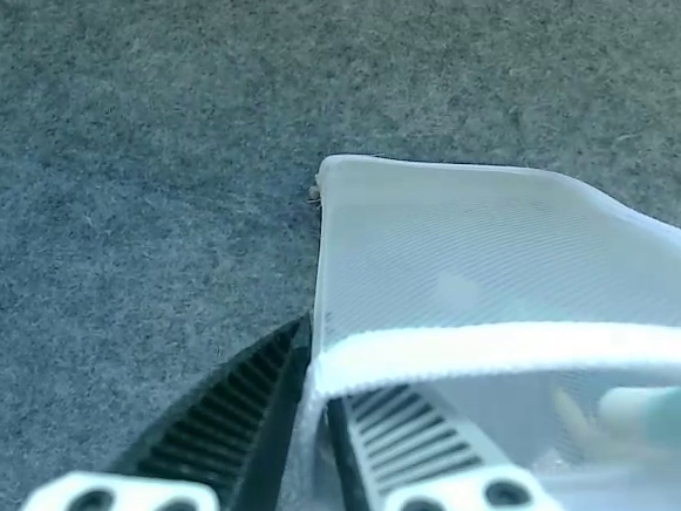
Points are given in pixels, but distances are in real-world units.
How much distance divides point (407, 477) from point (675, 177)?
0.280 meters

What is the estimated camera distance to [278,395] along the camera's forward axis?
10.2 cm

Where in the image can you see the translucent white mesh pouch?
(481,259)

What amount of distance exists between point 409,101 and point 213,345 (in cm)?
16.9

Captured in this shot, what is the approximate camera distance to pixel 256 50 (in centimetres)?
29.9

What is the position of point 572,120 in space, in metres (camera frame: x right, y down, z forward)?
(0.128, -0.075, 0.296)

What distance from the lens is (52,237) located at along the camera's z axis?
27.5 centimetres

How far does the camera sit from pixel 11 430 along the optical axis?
255 mm

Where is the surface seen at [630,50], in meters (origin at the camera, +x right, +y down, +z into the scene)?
(0.165, -0.117, 0.306)

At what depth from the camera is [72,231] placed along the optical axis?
0.275 m

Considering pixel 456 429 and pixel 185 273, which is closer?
pixel 456 429

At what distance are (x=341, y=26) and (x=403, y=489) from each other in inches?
11.04

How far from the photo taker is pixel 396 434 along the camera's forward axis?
9.3cm

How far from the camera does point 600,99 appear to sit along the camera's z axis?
29.9cm

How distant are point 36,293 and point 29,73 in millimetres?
125

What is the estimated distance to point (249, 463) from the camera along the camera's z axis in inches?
3.29

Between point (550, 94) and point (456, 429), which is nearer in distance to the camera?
point (456, 429)

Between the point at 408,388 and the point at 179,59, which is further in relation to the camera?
the point at 179,59
